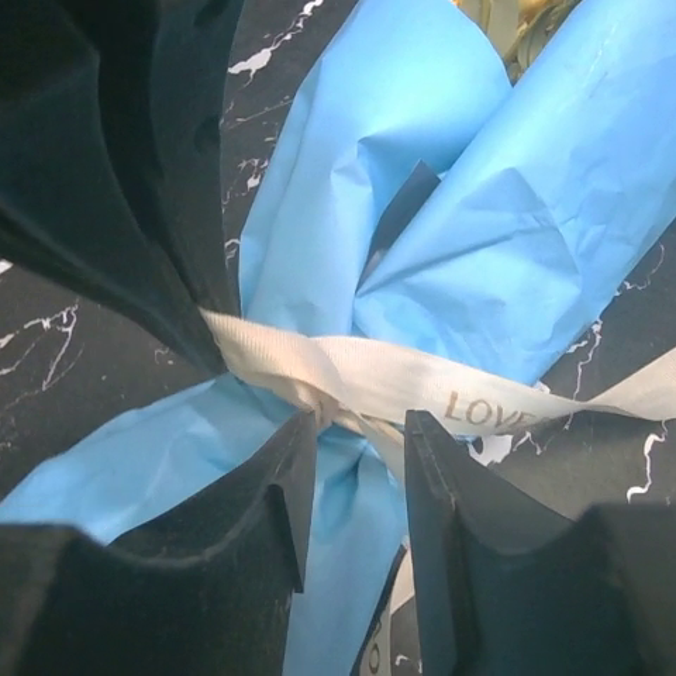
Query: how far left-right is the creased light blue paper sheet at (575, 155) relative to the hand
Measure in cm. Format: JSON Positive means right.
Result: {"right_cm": 7.8}
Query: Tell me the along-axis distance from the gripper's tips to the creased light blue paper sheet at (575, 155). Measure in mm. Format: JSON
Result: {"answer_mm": 95}
